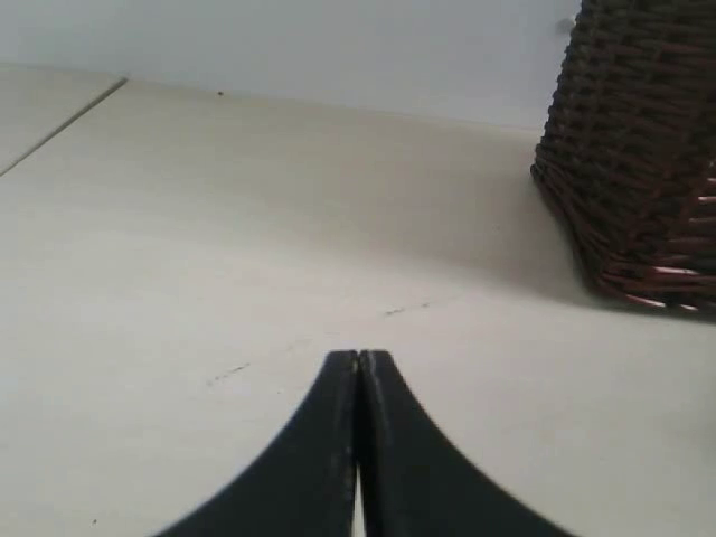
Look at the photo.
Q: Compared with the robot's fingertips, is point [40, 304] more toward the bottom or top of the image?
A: Top.
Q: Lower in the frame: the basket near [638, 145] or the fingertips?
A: The fingertips.
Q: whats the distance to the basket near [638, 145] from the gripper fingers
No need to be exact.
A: 338 millimetres.
